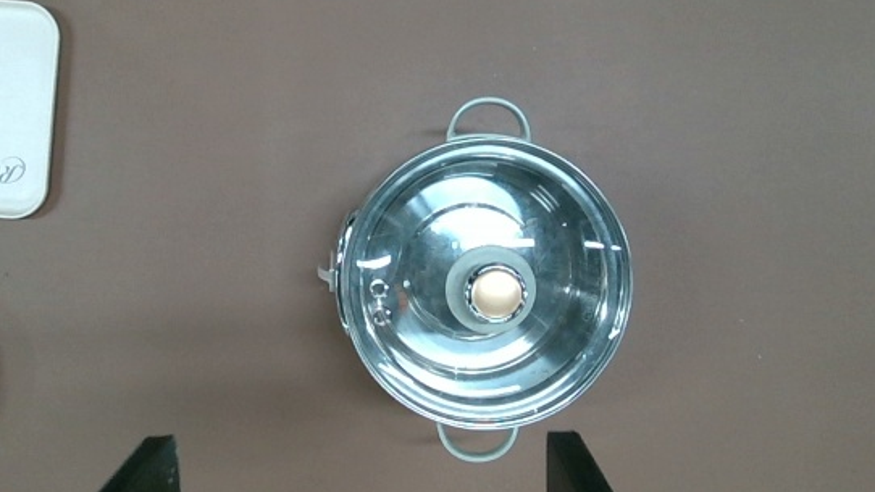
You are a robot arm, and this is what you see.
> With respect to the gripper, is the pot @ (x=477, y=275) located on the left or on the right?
Right
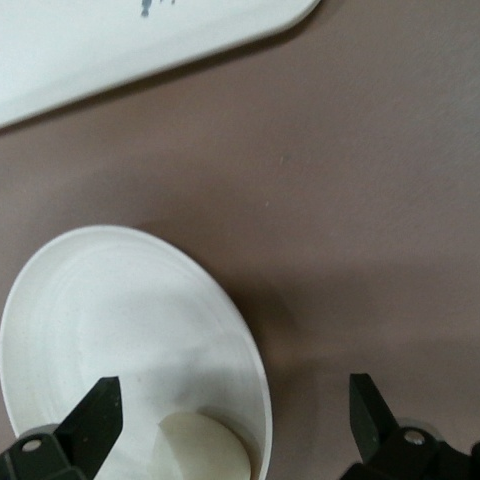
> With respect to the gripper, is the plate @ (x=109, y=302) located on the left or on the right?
Left
